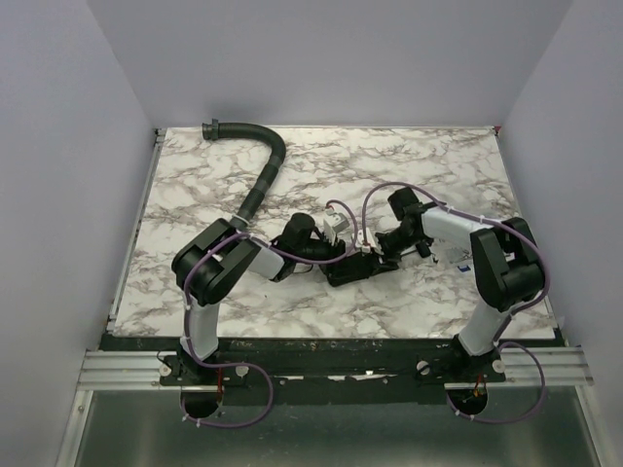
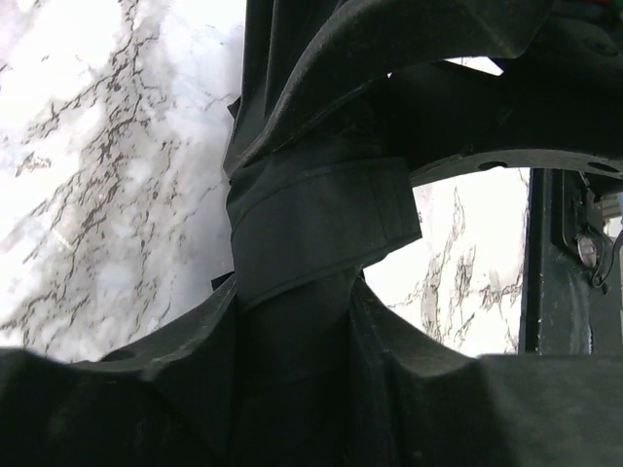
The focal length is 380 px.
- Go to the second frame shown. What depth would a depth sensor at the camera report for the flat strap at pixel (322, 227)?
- 11.2 centimeters
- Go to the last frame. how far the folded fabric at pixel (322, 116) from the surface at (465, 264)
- 16.7 centimeters
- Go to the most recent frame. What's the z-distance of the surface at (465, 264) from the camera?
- 23.9 centimeters
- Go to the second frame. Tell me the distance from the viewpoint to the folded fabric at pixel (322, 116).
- 11.0 centimeters
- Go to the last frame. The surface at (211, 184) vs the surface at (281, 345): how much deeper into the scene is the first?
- 5.1 centimeters
